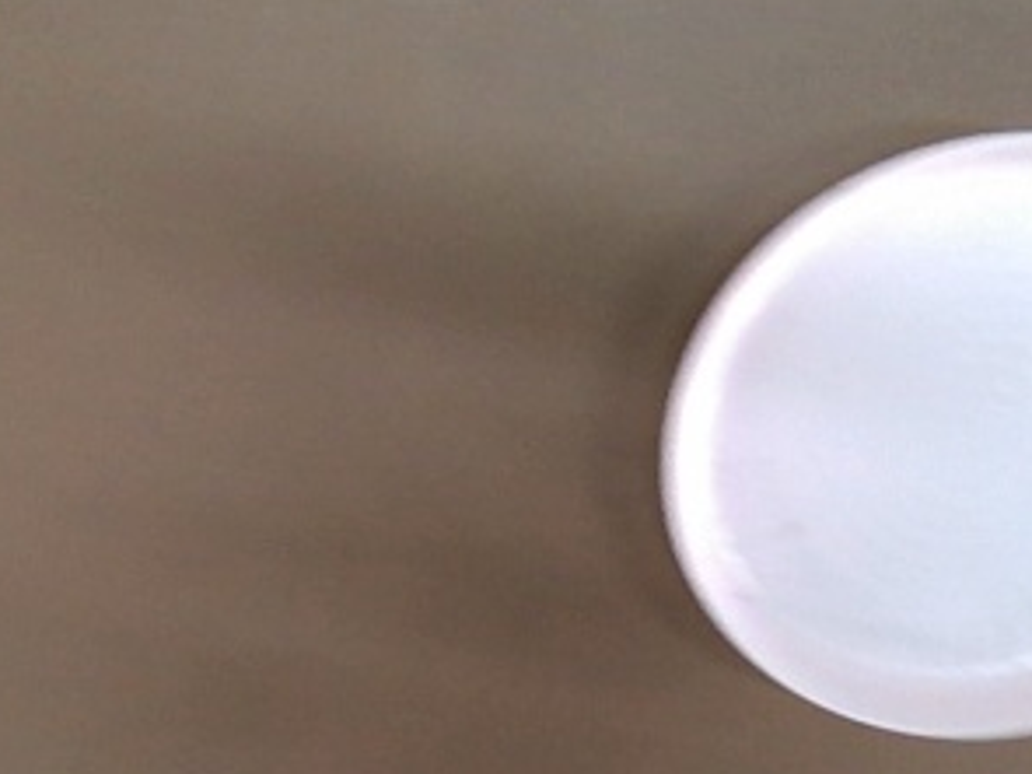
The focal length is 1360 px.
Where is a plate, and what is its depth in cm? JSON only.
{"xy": [1012, 411], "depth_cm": 40.7}
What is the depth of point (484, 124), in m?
0.402
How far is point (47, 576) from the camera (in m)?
0.480
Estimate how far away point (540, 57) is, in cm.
39.3
